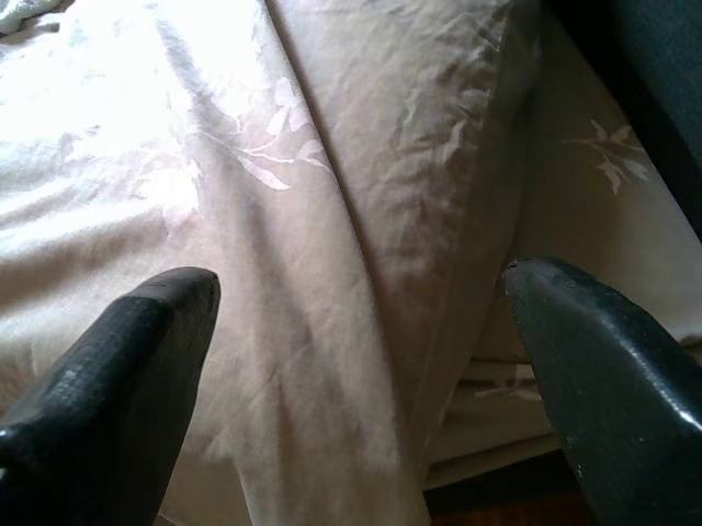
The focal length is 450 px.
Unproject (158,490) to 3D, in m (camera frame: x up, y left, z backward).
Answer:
(-0.038, 0.032, -0.072)

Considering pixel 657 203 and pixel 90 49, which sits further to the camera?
pixel 657 203

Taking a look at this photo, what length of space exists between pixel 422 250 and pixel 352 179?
0.137ft

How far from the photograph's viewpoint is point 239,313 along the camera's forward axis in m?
0.157

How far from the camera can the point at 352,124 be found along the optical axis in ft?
0.638

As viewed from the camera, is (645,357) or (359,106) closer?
(645,357)

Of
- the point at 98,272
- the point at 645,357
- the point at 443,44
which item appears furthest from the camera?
the point at 443,44

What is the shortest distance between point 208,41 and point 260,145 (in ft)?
0.263

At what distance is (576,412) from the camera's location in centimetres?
7.6

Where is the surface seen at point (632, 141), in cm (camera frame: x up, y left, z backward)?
(8.7, -20.6, -31.2)

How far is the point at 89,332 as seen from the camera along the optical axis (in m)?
0.065

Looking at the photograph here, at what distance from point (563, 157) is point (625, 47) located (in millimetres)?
95

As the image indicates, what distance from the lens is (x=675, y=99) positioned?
0.921 feet

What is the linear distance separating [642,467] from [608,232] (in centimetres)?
26.3

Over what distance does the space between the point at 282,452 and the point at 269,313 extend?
0.047 m

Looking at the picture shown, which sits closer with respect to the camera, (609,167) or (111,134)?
(111,134)

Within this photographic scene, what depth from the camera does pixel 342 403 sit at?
0.146m

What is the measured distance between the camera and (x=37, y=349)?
164 mm

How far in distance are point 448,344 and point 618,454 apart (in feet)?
0.411

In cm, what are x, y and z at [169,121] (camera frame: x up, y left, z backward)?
(6.6, 8.4, -20.4)

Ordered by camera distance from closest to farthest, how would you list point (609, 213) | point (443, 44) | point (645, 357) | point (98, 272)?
point (645, 357), point (98, 272), point (443, 44), point (609, 213)

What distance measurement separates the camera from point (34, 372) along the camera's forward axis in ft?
0.533

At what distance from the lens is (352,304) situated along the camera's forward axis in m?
0.157
